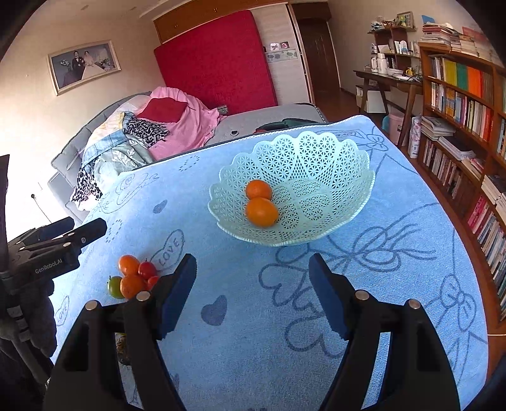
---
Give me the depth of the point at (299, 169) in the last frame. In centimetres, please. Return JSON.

{"value_cm": 31.4}

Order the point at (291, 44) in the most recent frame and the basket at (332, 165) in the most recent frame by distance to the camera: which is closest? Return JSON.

{"value": "basket at (332, 165) in the most recent frame"}

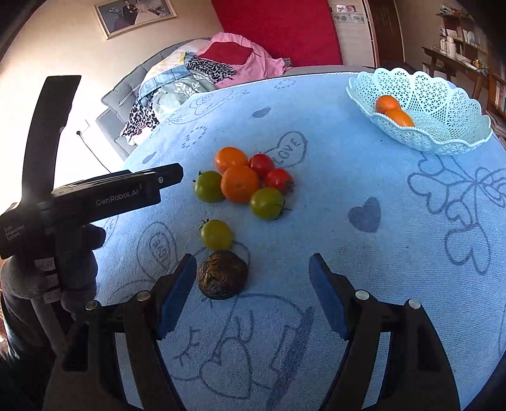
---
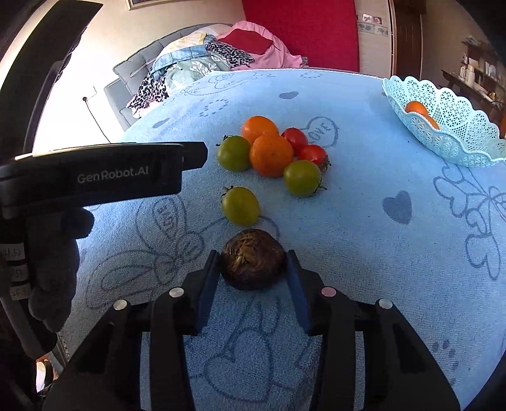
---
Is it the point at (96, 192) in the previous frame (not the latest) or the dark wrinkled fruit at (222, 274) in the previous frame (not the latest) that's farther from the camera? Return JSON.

{"value": "dark wrinkled fruit at (222, 274) in the previous frame (not the latest)"}

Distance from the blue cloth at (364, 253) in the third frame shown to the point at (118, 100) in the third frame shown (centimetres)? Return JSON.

{"value_cm": 188.7}

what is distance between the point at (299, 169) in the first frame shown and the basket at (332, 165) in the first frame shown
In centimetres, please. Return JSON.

{"value_cm": 5.9}

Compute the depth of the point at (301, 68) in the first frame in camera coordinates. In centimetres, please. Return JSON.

{"value_cm": 256.1}

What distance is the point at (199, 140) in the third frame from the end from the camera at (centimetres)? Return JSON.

{"value_cm": 160.4}

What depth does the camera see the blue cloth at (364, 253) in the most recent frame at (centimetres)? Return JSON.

{"value_cm": 11.8}

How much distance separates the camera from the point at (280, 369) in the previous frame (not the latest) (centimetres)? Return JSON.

{"value_cm": 10.0}

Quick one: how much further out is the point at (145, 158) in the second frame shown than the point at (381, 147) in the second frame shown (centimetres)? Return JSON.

{"value_cm": 16.9}

